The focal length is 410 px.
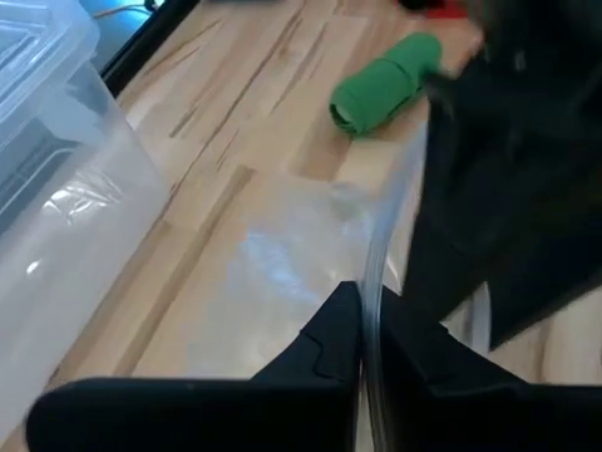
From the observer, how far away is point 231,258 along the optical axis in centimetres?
30.8

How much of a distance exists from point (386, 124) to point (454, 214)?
245 mm

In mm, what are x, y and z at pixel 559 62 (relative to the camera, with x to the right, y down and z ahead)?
(57, -36, 88)

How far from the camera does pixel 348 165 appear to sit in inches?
13.19

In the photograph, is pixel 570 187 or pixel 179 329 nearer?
pixel 570 187

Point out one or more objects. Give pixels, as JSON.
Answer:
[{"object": "clear plastic bag", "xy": [281, 251]}]

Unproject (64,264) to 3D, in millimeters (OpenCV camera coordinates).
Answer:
(-193, 31, 334)

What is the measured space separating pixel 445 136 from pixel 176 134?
1.064ft

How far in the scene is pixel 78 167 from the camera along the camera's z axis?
29.9cm

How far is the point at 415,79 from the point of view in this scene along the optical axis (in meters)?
0.335

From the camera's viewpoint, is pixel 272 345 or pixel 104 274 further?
pixel 104 274

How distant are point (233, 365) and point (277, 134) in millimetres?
205

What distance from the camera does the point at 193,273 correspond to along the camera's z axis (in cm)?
30.8

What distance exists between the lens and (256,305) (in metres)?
0.284

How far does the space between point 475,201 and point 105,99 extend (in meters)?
0.250

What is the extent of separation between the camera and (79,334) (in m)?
0.297

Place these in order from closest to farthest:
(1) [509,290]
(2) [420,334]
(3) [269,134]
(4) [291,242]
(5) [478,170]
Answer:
(2) [420,334]
(5) [478,170]
(1) [509,290]
(4) [291,242]
(3) [269,134]

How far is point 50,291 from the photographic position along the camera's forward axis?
0.322m
